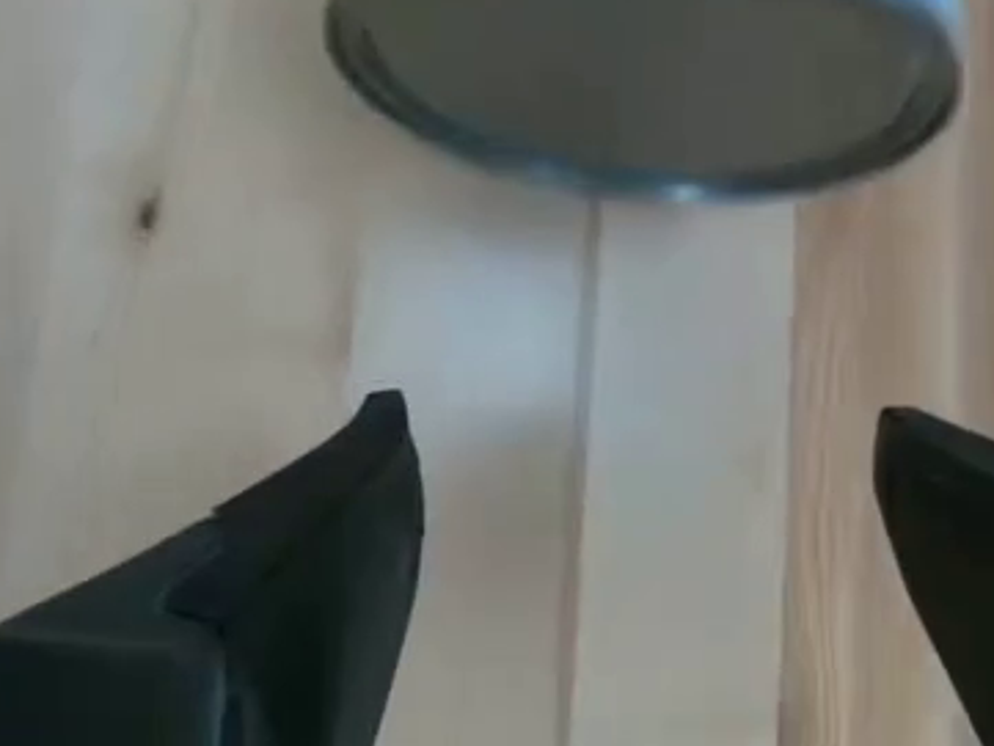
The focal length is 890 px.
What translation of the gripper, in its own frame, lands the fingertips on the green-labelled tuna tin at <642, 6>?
0.4 cm left / 5.0 cm up / 1.1 cm forward.
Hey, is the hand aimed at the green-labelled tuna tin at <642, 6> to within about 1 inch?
No.
